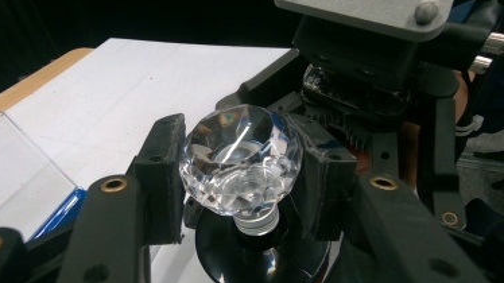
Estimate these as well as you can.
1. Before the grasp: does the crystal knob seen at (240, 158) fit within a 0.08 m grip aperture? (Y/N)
Y
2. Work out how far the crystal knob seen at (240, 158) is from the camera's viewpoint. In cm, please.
8.1
